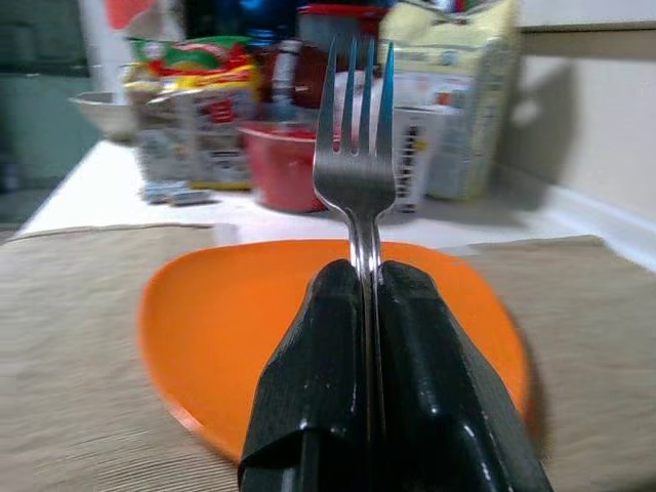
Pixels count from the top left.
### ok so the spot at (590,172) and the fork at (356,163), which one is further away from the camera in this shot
the spot at (590,172)

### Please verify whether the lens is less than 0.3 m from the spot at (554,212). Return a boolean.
false

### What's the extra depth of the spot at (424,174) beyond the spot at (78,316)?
Approximately 0.188 m.

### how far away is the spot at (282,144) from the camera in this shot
About 0.414 m from the camera.

